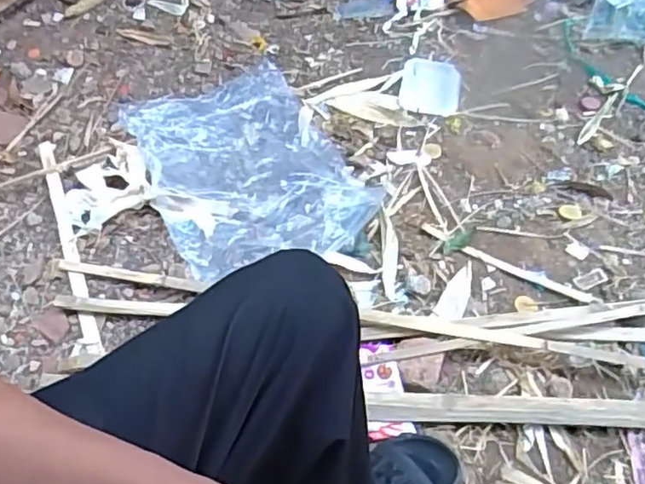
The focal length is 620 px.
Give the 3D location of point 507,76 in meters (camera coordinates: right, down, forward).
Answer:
(0.395, -0.354, 1.343)

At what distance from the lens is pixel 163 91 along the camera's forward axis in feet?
4.468

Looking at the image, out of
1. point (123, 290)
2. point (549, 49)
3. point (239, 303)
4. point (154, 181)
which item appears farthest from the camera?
point (549, 49)

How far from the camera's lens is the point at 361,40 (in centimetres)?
145.5

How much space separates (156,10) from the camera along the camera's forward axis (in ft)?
5.020

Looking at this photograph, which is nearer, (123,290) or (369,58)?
(123,290)

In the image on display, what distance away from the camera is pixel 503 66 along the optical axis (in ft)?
4.488

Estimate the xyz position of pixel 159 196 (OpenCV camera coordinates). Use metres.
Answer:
(-0.300, -0.084, 1.135)

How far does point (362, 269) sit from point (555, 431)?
38.5cm

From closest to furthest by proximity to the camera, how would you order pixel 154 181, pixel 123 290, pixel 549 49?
pixel 123 290 < pixel 154 181 < pixel 549 49

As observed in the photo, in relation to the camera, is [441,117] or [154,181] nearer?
[154,181]

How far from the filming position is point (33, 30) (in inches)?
59.10

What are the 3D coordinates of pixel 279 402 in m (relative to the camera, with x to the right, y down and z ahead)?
(-0.032, 0.120, 0.462)

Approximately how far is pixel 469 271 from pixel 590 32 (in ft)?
2.399

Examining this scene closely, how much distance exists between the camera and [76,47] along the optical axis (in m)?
1.450

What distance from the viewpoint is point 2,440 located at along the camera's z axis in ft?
1.028

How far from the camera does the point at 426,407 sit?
0.896 metres

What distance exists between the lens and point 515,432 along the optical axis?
34.96 inches

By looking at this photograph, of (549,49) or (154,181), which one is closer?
(154,181)

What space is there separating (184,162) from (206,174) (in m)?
0.048

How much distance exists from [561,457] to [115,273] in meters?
0.750

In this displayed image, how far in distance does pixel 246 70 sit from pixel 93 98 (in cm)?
34.1

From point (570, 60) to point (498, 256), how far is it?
565mm
